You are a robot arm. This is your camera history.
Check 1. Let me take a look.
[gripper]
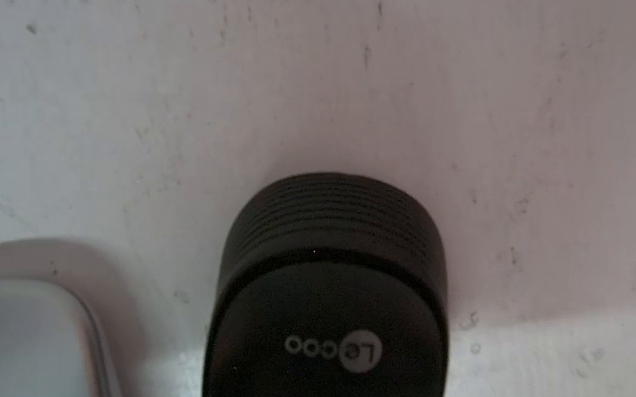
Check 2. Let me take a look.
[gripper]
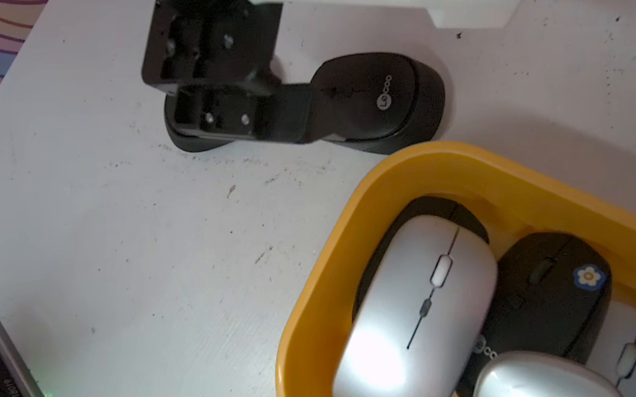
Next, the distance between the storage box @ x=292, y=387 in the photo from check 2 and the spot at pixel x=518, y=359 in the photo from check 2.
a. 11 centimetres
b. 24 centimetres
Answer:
a.
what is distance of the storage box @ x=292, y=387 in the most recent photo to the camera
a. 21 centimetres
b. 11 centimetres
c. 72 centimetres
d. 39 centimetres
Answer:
a.
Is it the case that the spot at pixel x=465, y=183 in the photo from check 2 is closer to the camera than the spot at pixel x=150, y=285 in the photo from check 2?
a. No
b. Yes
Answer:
b.
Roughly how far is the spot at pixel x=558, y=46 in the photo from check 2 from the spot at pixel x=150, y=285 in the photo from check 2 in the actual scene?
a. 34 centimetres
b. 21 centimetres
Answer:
a.
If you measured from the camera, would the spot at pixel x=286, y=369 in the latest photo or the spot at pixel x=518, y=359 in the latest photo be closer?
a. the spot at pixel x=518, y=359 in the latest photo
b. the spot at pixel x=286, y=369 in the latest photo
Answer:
a.
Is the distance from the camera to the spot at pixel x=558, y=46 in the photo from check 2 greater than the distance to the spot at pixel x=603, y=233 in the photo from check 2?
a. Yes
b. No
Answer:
a.
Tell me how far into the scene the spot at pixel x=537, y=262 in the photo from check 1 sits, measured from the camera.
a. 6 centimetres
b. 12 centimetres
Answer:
b.
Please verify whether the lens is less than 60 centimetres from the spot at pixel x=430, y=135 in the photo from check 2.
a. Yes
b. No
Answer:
a.
